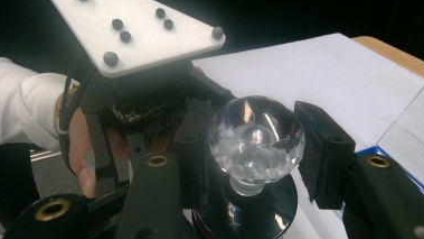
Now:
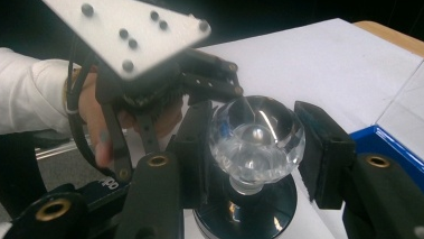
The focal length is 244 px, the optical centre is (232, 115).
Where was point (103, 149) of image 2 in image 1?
moved
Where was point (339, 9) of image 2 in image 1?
[339, 23]
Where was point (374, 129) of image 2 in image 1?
[374, 150]
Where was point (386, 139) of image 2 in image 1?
hidden
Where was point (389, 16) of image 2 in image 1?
[387, 30]
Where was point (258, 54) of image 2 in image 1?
[260, 67]
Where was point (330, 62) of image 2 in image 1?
[331, 78]
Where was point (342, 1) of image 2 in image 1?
[342, 14]
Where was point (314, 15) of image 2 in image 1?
[314, 26]
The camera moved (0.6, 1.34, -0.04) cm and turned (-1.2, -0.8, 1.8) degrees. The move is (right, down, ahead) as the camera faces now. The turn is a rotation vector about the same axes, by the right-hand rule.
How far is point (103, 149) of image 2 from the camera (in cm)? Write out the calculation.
Match in image 1: it moved, so can't triangulate
Depth ≈ 17.4 cm
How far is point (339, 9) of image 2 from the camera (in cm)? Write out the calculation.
Match in image 1: (339, 23)
Lens distortion: small
With the camera's turn undone = (339, 23) rotated by (1.2, 0.8, -1.8) degrees = (341, 13)
Disparity in y = 13 − 9 = 4 px, too small to triangulate
Depth ≈ 133.2 cm
